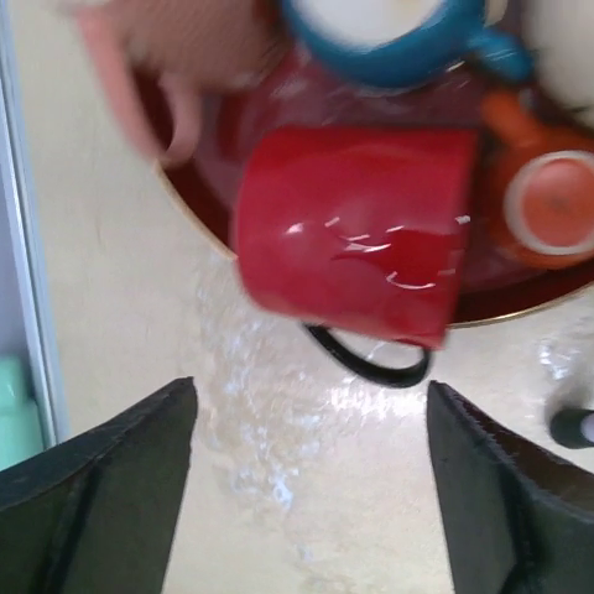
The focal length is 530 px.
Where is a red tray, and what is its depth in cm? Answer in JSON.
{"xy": [300, 98], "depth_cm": 26.6}
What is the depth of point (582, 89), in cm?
17.5
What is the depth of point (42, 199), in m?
0.322
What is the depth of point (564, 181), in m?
0.194
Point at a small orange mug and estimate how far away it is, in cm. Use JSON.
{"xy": [559, 186], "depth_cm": 19.4}
